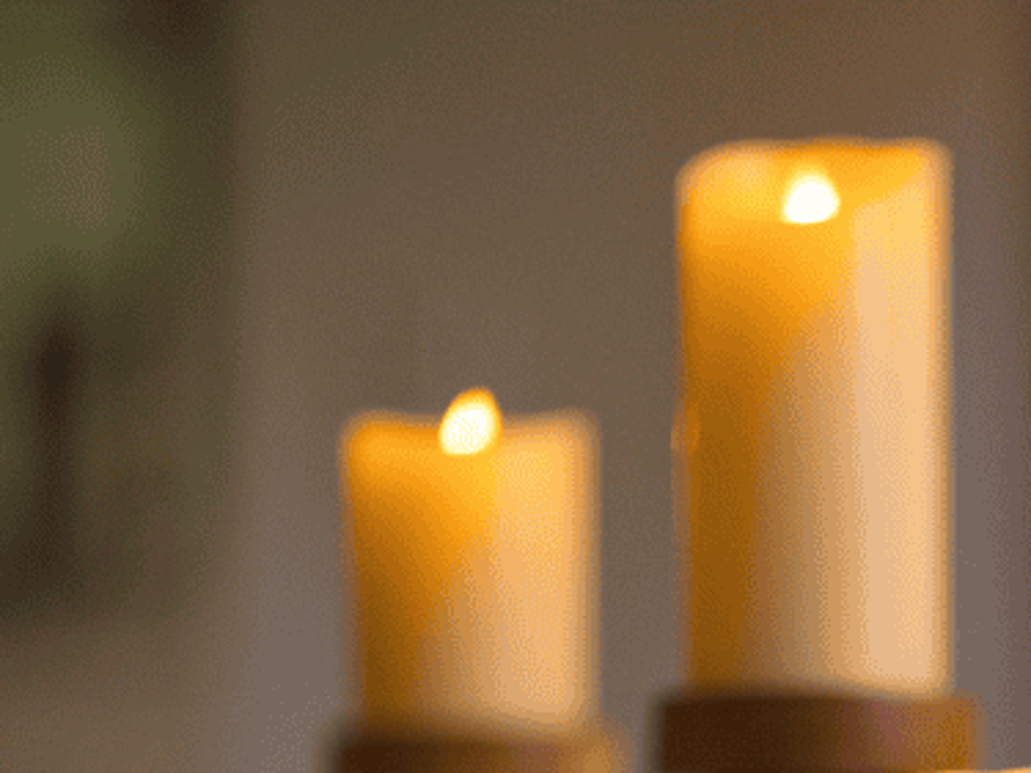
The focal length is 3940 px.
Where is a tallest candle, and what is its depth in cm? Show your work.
Position in the image: (817, 416)
Endpoints: (812, 147), (817, 686)
Size in the image = √((817 - 812)² + (686 - 147)²) = 539 px
Physical size ≈ 15.9 cm
Distance from the camera = focal length · physical size / size in the image = 3940 · 15.9 / 539 = 116.2 cm
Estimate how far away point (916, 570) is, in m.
1.163
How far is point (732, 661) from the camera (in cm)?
115.6
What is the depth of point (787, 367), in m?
1.157
